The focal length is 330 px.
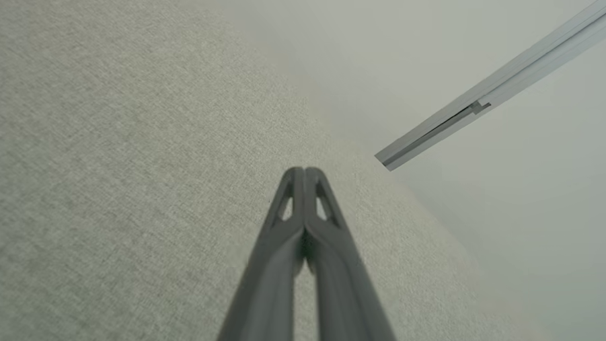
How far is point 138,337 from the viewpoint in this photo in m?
0.144

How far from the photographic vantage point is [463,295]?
369mm

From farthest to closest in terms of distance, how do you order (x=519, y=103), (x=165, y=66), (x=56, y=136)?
1. (x=519, y=103)
2. (x=165, y=66)
3. (x=56, y=136)

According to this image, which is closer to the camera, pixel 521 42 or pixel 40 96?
pixel 40 96

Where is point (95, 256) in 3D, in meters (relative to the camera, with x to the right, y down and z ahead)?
(-0.091, 0.038, 0.149)

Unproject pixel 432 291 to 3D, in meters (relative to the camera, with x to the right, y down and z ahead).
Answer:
(0.128, 0.119, 0.327)

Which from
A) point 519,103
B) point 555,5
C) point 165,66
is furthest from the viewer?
point 519,103

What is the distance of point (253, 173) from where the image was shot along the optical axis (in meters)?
0.246

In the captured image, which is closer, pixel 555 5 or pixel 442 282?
pixel 442 282

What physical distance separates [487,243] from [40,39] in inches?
38.07

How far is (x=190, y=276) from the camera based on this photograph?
172 millimetres

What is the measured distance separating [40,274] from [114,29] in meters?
0.176

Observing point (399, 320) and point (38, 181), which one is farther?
point (399, 320)

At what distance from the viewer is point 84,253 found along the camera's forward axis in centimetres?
14.6

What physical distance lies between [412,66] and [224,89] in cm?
49.6

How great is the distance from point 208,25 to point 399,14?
420mm

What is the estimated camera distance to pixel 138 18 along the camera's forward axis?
0.851 feet

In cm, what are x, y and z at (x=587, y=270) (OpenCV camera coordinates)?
(74.7, 26.4, 83.6)

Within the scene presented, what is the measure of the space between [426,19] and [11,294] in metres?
0.678

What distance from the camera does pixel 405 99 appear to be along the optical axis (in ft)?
2.304

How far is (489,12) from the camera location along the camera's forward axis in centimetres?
57.6

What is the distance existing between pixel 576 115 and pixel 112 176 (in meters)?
0.821

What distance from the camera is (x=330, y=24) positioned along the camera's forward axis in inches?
25.44
